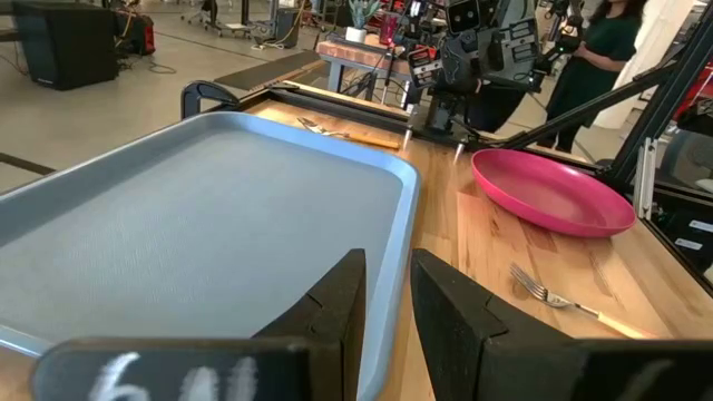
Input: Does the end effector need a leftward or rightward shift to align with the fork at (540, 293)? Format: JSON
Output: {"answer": "right"}
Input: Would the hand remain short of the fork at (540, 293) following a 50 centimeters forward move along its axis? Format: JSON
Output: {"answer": false}
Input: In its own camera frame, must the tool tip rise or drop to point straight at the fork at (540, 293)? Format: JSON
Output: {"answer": "down"}
